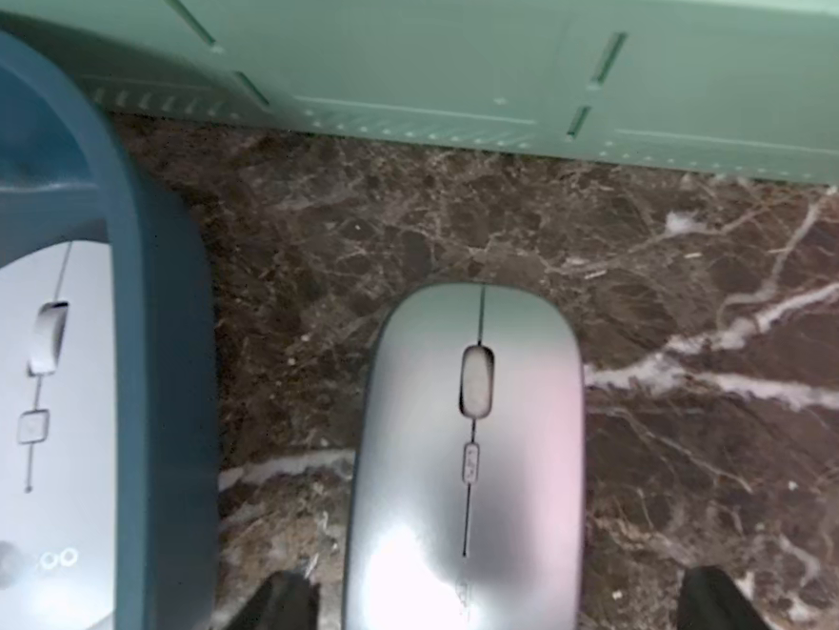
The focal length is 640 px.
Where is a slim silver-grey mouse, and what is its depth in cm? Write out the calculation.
Location: (465, 538)
Edge pixels: (352, 517), (582, 534)
Size in the image = √((582 - 352)² + (534 - 517)²) = 231 px
Actual size ≈ 5.5 cm
Distance = focal length · actual size / size in the image = 640 · 5.5 / 231 = 15.2 cm
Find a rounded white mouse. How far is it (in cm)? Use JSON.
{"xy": [20, 506], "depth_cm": 14.1}
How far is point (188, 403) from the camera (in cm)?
14.4
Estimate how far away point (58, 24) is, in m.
0.130
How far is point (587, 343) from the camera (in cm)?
18.2
